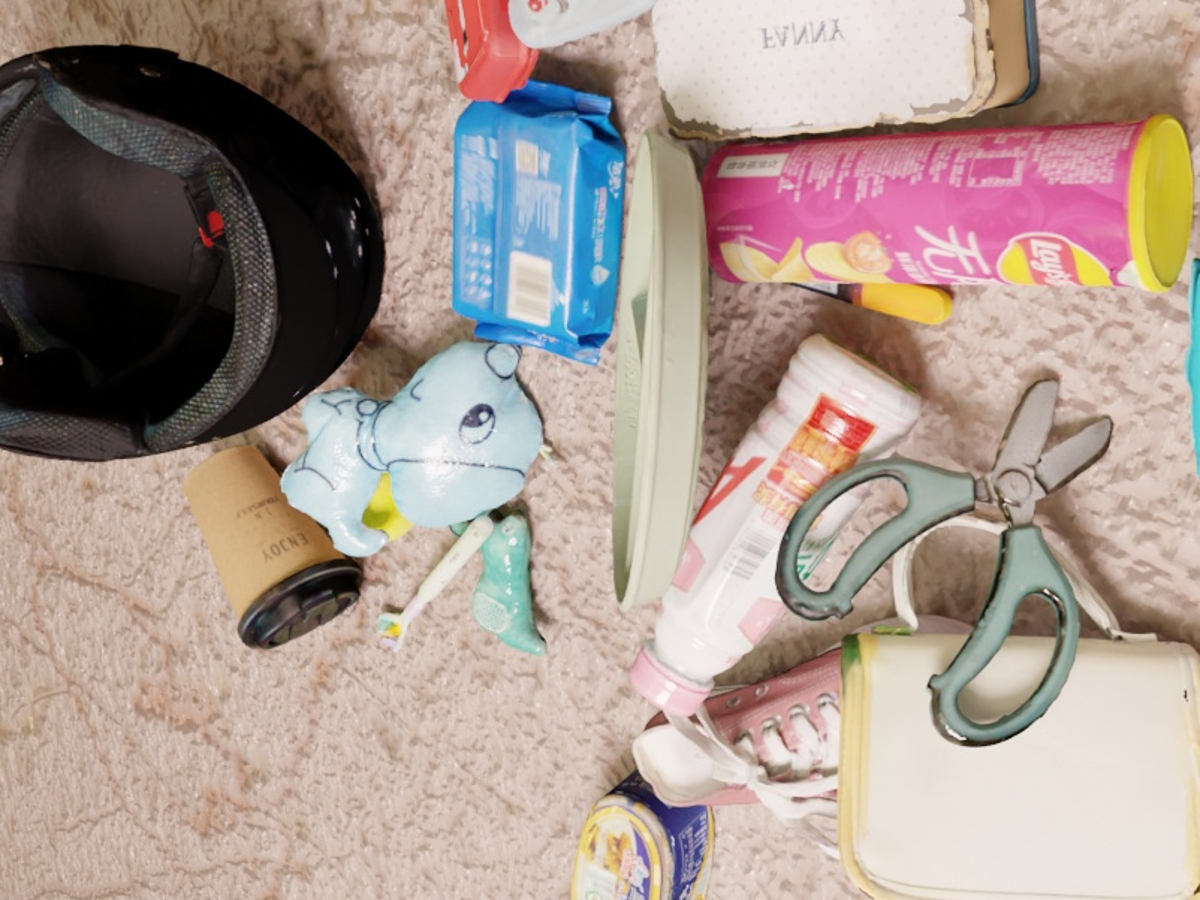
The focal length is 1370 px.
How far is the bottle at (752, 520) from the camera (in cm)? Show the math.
Opposite edges: (872, 364), (648, 701)
True span across the line of sight ≈ 19.9 cm
Apparent span = √((872 - 648)² + (701 - 364)²) = 405 px
Distance from the camera = focal length · true span / apparent span = 1370 · 19.9 / 405 = 67.3 cm
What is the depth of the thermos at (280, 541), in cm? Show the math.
Opposite edges: (235, 445), (308, 633)
True span across the line of sight ≈ 14.2 cm
Apparent span = √((308 - 235)² + (633 - 445)²) = 202 px
Distance from the camera = focal length · true span / apparent span = 1370 · 14.2 / 202 = 96.3 cm
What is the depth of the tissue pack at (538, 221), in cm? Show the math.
Opposite edges: (546, 82), (537, 348)
True span across the line of sight ≈ 14.7 cm
Apparent span = √((546 - 537)² + (348 - 82)²) = 266 px
Distance from the camera = focal length · true span / apparent span = 1370 · 14.7 / 266 = 75.7 cm
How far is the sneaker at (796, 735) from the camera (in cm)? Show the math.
Opposite edges: (956, 621), (829, 855)
True span across the line of sight ≈ 14.0 cm
Apparent span = √((956 - 829)² + (855 - 621)²) = 266 px
Distance from the camera = focal length · true span / apparent span = 1370 · 14.0 / 266 = 72.1 cm
